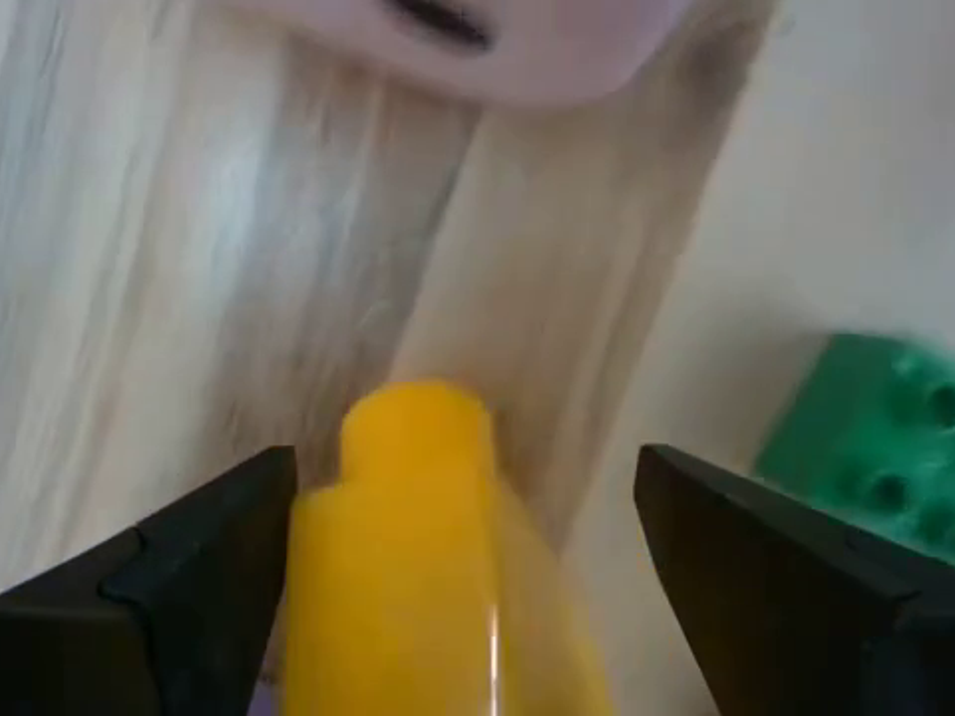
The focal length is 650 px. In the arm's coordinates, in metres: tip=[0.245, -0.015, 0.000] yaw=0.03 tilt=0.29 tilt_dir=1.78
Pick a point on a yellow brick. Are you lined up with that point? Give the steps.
Yellow brick: pixel (414, 567)
Spot straight below the gripper: (477, 476)
Gap right in the picture ≈ -0.009 m
Gap up in the picture ≈ -0.008 m
Picture right, in the arm's axes = (cos(yaw), sin(yaw)) = (cos(0.03), sin(0.03)) = (1.000, 0.030)
Picture up, in the arm's axes = (-sin(yaw), cos(yaw)) = (-0.030, 1.000)
Move = gap right × picture right + gap up × picture up = -0.009 × (1.000, 0.030) + (-0.008) × (-0.030, 1.000) = (-0.009, -0.008) m
Target = tip + move = (0.245, -0.015) + (-0.009, -0.008) = (0.236, -0.023) m
Length of the move = √((-0.009)² + (-0.008)²) = 0.012 m
Lined up (within 0.02 m)? 0.012 < 0.02, so yes
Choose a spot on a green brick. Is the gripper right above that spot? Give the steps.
Green brick: pixel (920, 438)
Spot straight below the gripper: (477, 476)
Gap right in the picture ≈ 0.069 m
Gap up in the picture ≈ 0.007 m
Picture right, in the arm's axes = (cos(yaw), sin(yaw)) = (cos(0.03), sin(0.03)) = (1.000, 0.030)
Picture up, in the arm's axes = (-sin(yaw), cos(yaw)) = (-0.030, 1.000)
Move = gap right × picture right + gap up × picture up = 0.069 × (1.000, 0.030) + 0.007 × (-0.030, 1.000) = (0.069, 0.009) m
Target = tip + move = (0.245, -0.015) + (0.069, 0.009) = (0.314, -0.006) m
Length of the move = √(0.069² + 0.009²) = 0.070 m
Lined up (within 0.02 m)? 0.070 ≥ 0.02, so no
